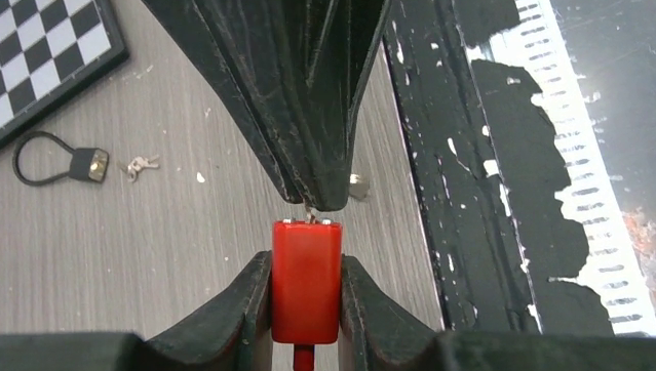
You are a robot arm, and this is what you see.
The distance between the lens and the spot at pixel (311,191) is 0.119 m.
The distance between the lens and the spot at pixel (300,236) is 0.110 m.
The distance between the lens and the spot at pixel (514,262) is 0.321 m.
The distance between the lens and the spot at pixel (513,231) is 0.327 m.
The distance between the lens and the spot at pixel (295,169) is 0.115 m.
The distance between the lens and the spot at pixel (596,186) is 0.317 m.
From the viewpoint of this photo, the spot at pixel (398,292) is 0.341 m away.
